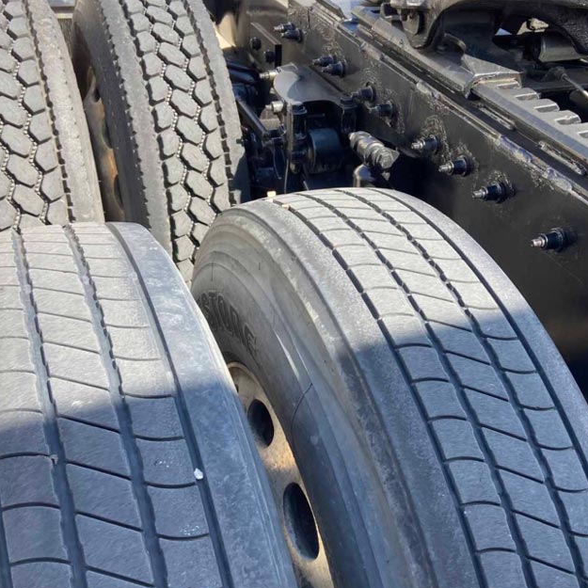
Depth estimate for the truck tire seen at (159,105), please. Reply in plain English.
The truck tire seen at (159,105) appears at a camera distance of 206.7 cm.
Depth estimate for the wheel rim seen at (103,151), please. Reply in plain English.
The wheel rim seen at (103,151) appears at a camera distance of 229.1 cm.
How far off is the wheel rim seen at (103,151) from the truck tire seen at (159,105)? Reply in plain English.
The distance from the truck tire seen at (159,105) to the wheel rim seen at (103,151) is 27.0 cm.
